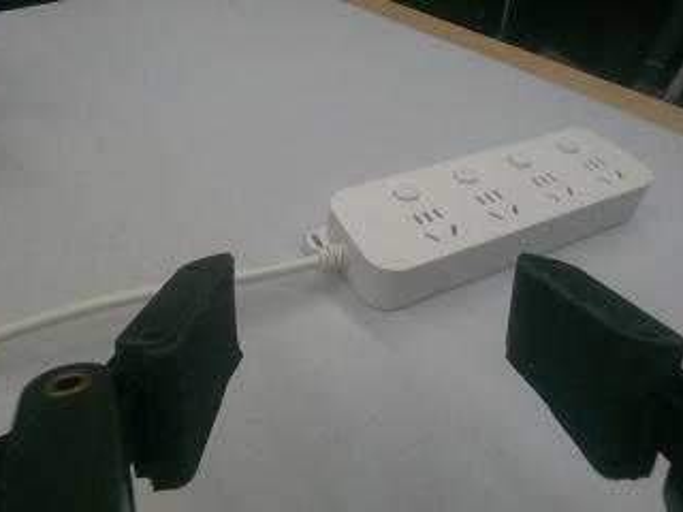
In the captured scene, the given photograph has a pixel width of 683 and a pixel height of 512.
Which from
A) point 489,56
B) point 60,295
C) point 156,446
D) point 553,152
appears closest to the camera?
point 156,446

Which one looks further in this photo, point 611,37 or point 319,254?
point 611,37

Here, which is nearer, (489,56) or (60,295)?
(60,295)

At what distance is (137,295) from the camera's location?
0.208 m

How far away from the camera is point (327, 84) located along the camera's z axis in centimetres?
41.3

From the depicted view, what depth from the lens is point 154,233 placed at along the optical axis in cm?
27.0

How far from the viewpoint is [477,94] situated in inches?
16.35

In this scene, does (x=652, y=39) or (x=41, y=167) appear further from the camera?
(x=652, y=39)

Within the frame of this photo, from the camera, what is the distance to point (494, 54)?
52.2cm

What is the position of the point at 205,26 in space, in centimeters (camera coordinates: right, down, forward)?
(-14.5, -24.6, 48.9)

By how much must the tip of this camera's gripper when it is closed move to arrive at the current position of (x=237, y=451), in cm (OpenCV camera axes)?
(-4.6, 7.3, 7.4)

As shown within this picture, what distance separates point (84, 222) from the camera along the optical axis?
0.894 ft

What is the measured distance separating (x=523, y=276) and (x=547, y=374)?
0.064 feet

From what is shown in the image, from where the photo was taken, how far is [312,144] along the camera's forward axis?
0.346 meters

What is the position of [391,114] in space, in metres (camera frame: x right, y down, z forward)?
(0.041, -0.117, 0.384)

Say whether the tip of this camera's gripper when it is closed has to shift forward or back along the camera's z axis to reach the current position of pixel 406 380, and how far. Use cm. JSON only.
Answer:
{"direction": "forward", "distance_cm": 10.3}

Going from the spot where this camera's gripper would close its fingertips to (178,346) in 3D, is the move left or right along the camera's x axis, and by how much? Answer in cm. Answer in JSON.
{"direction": "left", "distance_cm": 2.8}

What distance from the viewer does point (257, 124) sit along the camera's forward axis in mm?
360

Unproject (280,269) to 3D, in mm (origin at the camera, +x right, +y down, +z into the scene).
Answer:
(-30, 7, 229)

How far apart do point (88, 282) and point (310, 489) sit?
0.158m

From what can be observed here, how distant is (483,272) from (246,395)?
0.142m

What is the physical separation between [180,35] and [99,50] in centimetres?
8.1

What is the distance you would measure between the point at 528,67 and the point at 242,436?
0.481m

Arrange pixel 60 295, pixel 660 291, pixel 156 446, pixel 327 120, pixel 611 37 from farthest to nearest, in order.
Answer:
pixel 611 37 → pixel 327 120 → pixel 660 291 → pixel 60 295 → pixel 156 446

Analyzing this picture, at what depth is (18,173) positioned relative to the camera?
0.300m

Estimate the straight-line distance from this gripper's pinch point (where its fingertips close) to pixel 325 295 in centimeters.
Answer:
13.6
